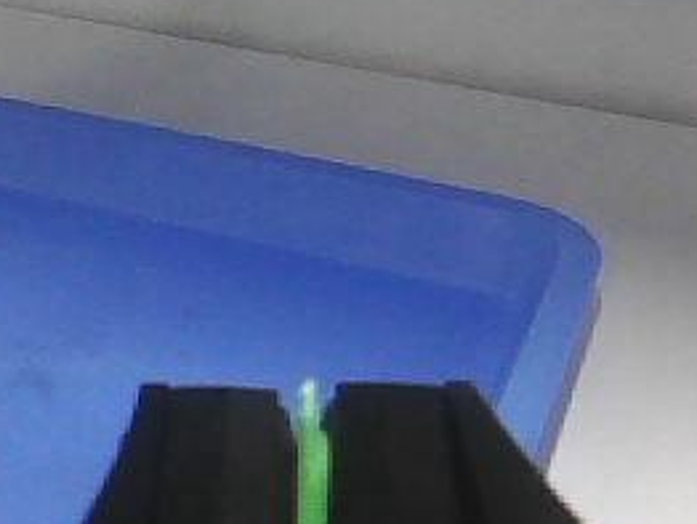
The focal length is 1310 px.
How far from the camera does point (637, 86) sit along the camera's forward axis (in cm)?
63.9

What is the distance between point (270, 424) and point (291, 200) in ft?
1.25

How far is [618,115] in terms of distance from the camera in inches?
25.05

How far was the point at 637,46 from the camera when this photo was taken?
2.067ft

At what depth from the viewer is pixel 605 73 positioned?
641mm

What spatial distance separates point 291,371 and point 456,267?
0.08 metres

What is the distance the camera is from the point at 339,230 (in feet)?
1.60

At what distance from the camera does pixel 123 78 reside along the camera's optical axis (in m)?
0.65

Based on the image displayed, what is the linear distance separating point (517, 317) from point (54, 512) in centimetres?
17.4

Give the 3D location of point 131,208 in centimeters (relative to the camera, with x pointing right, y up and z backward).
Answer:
(-8.4, 2.1, -51.2)

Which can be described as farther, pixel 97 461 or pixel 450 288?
pixel 450 288

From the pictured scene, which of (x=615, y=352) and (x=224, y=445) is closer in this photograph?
(x=224, y=445)

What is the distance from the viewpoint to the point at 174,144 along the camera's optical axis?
1.657ft

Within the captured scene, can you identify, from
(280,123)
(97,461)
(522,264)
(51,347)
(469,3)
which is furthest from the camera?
(469,3)

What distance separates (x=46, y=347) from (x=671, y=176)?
285 mm

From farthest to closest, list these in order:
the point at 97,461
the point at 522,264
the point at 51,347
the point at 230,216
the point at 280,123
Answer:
the point at 280,123 > the point at 230,216 > the point at 522,264 > the point at 51,347 > the point at 97,461

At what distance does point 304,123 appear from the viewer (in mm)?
609

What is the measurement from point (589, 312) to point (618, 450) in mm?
43

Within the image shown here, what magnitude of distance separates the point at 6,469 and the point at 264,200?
0.16 meters

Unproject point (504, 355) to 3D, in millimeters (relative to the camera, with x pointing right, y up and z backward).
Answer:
(50, -30, -437)

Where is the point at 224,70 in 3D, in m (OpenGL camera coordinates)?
(-0.063, 0.097, -0.664)

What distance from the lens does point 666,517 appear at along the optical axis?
38.0cm
